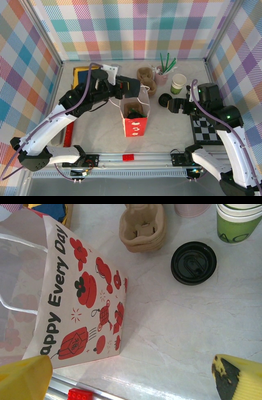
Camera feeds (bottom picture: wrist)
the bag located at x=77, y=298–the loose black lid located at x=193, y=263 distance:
260 mm.
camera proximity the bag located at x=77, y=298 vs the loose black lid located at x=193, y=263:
The bag.
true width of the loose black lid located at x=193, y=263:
92 mm.
